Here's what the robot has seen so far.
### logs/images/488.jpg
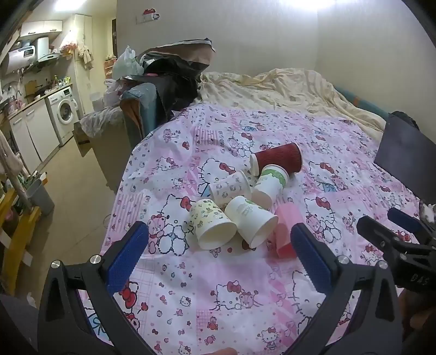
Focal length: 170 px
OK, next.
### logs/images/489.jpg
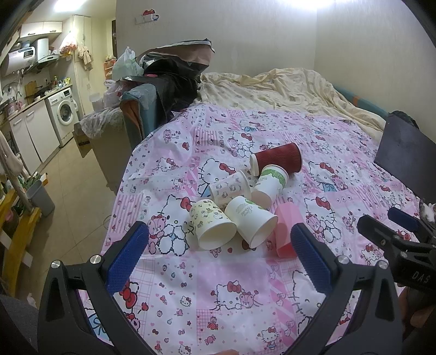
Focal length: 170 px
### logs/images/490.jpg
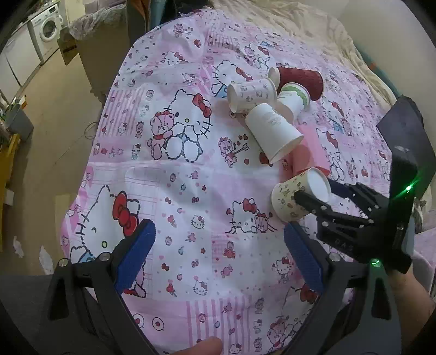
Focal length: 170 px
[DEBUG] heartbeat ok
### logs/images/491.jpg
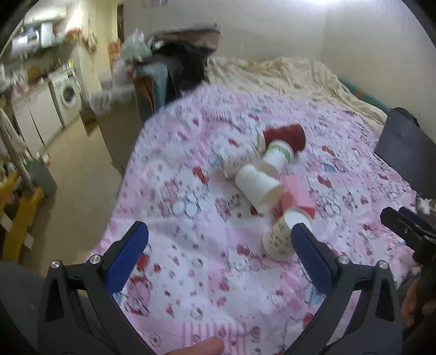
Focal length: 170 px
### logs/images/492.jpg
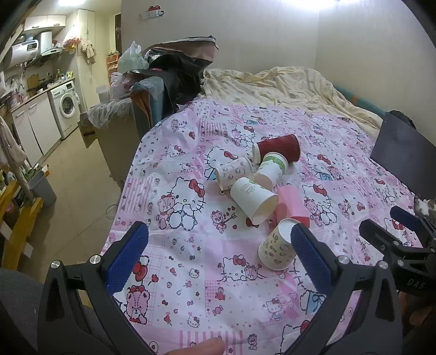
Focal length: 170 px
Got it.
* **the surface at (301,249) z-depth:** 8.8 cm.
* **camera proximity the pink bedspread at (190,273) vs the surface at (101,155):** The pink bedspread at (190,273).
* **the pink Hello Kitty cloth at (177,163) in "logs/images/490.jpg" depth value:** 21.9 cm.
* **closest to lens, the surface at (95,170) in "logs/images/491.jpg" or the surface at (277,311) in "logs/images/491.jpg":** The surface at (277,311) in "logs/images/491.jpg".
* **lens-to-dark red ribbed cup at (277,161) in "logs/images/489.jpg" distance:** 40.6 cm.
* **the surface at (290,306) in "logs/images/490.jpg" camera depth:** 18.2 cm.
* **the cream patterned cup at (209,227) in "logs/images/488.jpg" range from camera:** 24.8 cm.
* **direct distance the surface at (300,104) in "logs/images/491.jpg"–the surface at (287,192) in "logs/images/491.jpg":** 75.1 cm.
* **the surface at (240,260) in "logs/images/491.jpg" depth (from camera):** 25.1 cm.
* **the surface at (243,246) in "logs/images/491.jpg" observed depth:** 27.1 cm.
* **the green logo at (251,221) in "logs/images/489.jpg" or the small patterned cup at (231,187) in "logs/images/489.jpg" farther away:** The small patterned cup.
